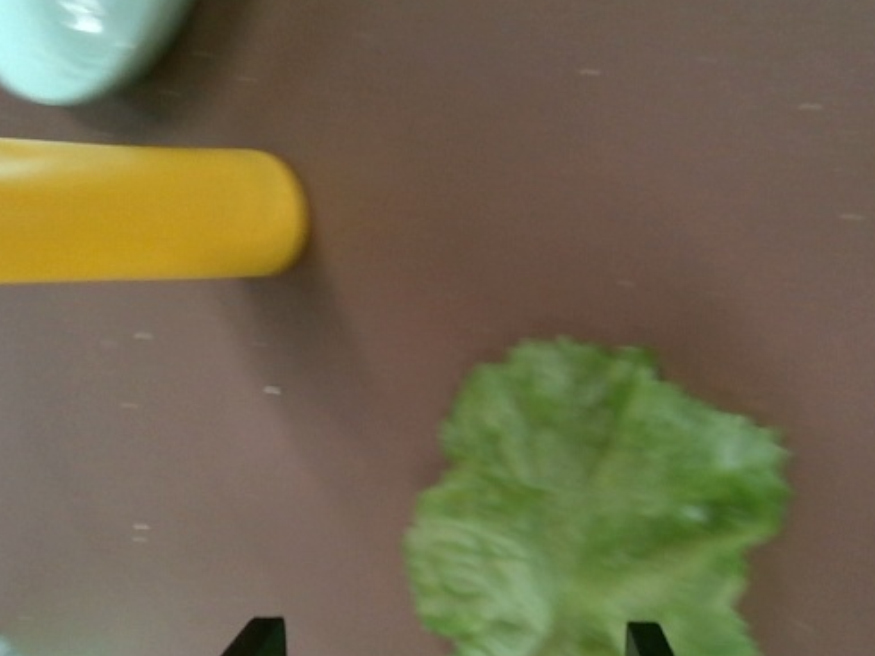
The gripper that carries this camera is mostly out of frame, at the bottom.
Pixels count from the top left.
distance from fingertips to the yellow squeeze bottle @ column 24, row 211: 15.8 cm
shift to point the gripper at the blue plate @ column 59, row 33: 18.5 cm left / 20.2 cm up
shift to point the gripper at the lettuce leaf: 3.9 cm right / 2.2 cm up
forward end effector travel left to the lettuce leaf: 4.6 cm
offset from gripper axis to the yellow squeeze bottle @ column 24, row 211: 11.5 cm left / 10.5 cm up
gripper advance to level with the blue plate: 16.5 cm
